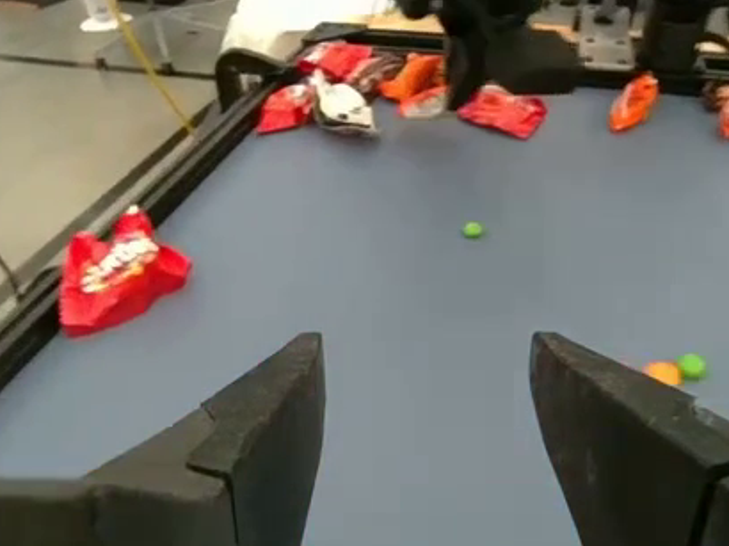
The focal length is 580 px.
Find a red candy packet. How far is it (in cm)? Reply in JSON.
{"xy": [125, 273], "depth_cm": 34.2}
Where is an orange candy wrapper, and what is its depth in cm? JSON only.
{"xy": [633, 104], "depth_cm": 50.1}
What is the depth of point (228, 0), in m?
3.54
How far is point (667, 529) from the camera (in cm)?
6.4
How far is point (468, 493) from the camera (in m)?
0.26
